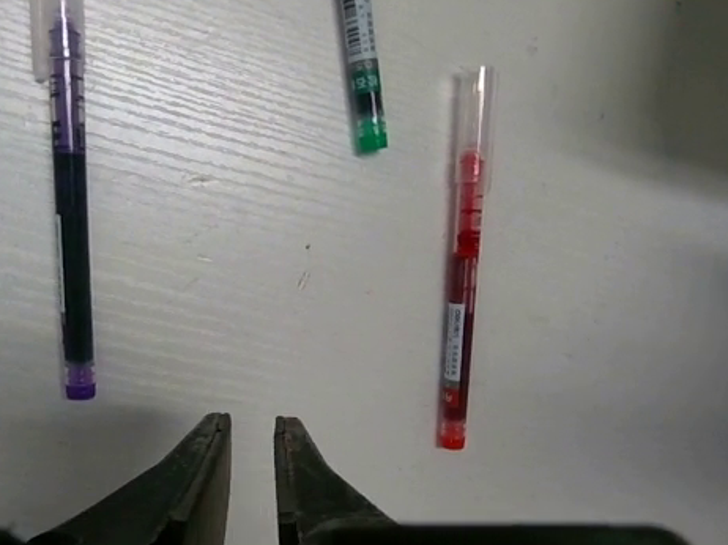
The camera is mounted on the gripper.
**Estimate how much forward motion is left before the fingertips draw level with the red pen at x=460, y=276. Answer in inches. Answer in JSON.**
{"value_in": 3.5}

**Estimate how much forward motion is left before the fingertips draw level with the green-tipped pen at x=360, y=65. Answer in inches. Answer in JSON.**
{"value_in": 4.8}

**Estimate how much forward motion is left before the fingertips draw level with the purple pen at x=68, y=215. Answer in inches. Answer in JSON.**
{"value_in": 2.7}

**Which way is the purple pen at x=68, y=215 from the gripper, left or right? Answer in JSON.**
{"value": "left"}

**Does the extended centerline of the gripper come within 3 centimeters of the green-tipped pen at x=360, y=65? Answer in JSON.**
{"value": false}

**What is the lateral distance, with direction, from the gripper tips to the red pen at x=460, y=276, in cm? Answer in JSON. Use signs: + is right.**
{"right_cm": 7.4}

